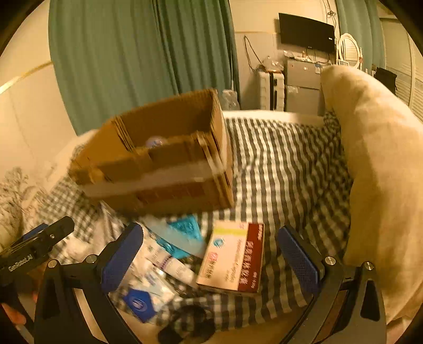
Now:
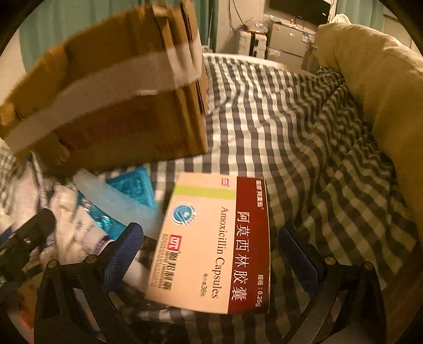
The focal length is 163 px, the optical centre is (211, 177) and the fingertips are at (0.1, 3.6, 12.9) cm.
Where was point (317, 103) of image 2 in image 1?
[314, 157]
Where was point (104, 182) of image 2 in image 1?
[166, 223]
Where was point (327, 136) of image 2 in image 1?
[314, 189]
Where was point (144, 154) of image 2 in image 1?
[193, 207]
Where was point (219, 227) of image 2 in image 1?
[236, 249]
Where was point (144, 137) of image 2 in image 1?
[194, 199]
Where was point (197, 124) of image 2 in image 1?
[225, 193]
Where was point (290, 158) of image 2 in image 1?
[288, 207]
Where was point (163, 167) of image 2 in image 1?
[205, 216]
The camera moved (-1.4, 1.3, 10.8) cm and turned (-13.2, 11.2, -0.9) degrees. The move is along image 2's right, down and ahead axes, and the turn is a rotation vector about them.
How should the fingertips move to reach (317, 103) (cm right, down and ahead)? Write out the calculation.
Same point in image 1: (314, 157)
Lens distortion: too large to triangulate
Depth ≈ 21.0 cm
Right of the camera ≈ 17.8 cm
Down from the camera ≈ -12.4 cm
From the fingertips = (right, down, depth) - fingertips = (17.8, -12.4, 21.0) - (0.1, 3.6, 12.9) = (17.7, -16.0, 8.1) cm
Would closing now pinch that exact spot? no
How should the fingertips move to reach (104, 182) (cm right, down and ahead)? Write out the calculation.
Same point in image 1: (166, 223)
Lens distortion: too large to triangulate
Depth ≈ 15.5 cm
Right of the camera ≈ -11.9 cm
Down from the camera ≈ 0.5 cm
From the fingertips = (right, down, depth) - fingertips = (-11.9, 0.5, 15.5) - (0.1, 3.6, 12.9) = (-12.0, -3.1, 2.6) cm
Would closing now pinch that exact spot? no
